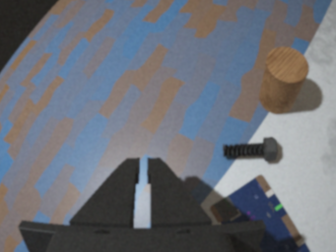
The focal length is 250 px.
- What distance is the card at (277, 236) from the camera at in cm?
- Roughly 17.9cm.
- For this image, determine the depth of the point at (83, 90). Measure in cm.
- Roughly 28.1cm.
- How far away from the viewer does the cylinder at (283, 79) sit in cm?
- Roughly 17.3cm.
